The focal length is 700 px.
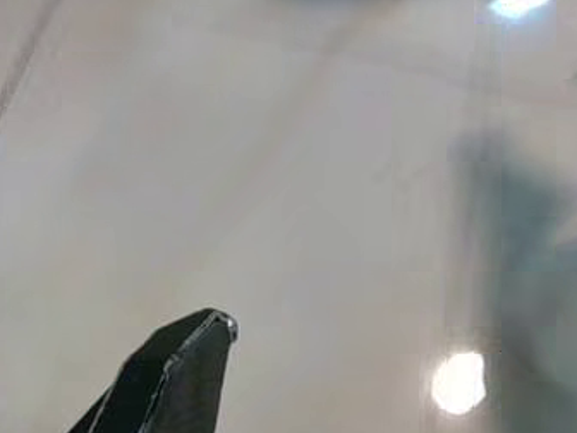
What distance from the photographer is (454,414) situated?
0.710 meters

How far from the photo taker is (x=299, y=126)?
0.827 meters

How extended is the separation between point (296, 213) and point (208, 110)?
159 millimetres

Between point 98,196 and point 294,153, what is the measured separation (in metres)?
0.220

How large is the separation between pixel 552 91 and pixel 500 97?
73 millimetres

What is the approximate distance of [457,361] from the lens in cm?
73.6

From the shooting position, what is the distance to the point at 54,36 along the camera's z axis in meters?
0.854

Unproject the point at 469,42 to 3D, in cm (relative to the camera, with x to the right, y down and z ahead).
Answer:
(23.6, -22.9, 88.6)

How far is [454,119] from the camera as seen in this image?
0.844 meters

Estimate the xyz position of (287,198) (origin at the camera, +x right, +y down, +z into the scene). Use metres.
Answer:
(0.001, -0.021, 0.798)

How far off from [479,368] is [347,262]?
18.9cm

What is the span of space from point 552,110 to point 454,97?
131mm

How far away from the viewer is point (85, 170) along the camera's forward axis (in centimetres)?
80.6

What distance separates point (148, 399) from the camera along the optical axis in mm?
82

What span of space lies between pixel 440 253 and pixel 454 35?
0.989 ft

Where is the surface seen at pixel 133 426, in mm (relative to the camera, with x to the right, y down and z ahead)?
(-17, 23, 79)

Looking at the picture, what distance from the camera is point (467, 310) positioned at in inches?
29.93

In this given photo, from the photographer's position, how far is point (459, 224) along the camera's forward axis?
2.615 ft
